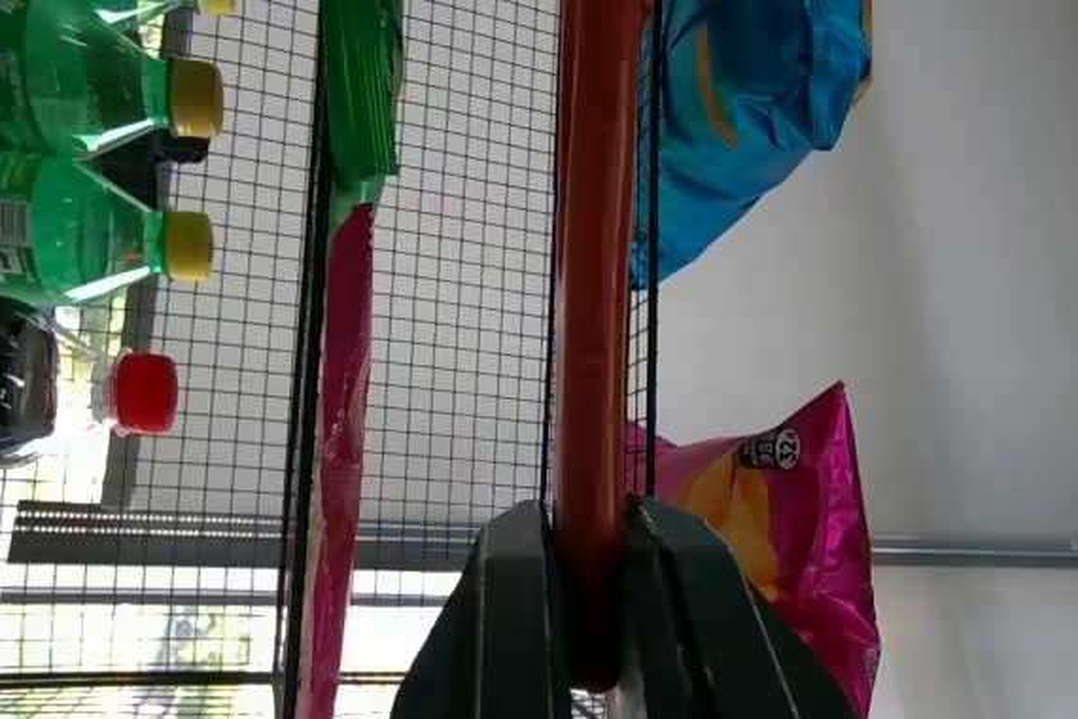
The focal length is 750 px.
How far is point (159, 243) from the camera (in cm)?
31.6
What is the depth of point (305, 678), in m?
0.200
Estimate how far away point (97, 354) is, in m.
0.273
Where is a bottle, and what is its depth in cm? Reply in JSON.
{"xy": [33, 227], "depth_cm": 28.4}
